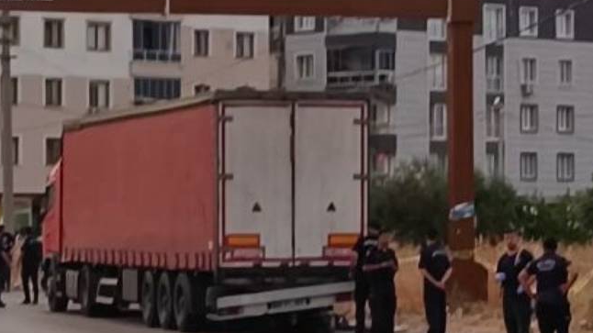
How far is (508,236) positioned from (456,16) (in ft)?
28.9

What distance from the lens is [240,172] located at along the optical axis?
29.5m

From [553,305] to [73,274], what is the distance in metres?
17.0

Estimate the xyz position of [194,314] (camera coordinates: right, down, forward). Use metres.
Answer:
(-1.59, 2.29, 30.49)

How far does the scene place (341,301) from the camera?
30.4 meters

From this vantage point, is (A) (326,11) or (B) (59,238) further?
(B) (59,238)

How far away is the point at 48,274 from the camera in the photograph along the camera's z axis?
40844 mm

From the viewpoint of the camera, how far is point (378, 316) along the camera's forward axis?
92.6 ft

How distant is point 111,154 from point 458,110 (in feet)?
20.8

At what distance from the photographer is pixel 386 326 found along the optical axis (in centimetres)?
2839

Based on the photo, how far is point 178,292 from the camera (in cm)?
3124

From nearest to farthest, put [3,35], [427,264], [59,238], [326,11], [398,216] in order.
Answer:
[427,264] → [326,11] → [59,238] → [3,35] → [398,216]

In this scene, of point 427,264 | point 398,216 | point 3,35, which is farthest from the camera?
point 398,216

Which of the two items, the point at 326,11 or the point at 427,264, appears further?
the point at 326,11

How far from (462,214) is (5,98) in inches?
1017

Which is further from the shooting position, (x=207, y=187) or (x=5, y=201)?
(x=5, y=201)

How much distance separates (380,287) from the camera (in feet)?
92.5

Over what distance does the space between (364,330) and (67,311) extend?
36.7 ft

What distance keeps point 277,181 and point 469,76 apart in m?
6.08

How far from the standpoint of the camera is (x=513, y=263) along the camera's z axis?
24.7 meters

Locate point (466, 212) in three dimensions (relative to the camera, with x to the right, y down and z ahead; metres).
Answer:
(2.88, 0.78, 33.31)

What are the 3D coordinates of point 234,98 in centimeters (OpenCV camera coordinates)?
(-93, -102, 2948)

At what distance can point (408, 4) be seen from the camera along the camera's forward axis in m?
34.0
